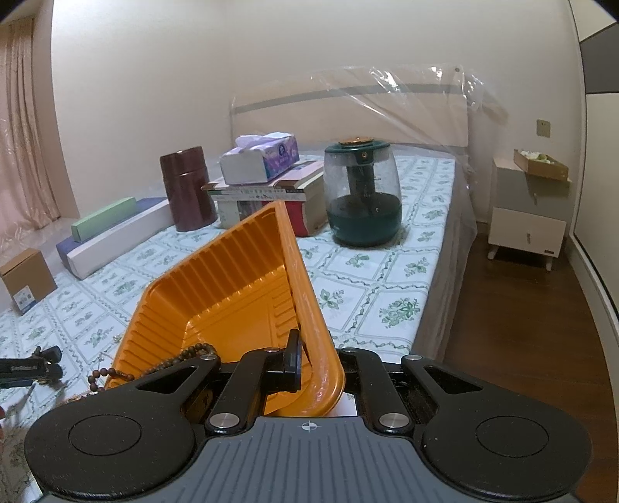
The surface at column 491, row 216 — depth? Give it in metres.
1.201 m
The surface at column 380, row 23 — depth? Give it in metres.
1.160 m
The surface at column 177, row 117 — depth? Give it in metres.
1.493 m
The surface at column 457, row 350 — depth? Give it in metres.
0.857 m
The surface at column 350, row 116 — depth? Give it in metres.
1.467 m
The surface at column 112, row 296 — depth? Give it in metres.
0.420 m
